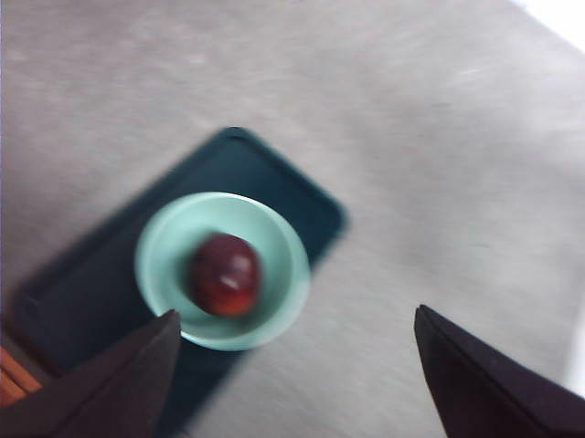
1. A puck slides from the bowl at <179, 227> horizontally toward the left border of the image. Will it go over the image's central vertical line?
no
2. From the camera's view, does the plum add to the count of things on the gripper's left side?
yes
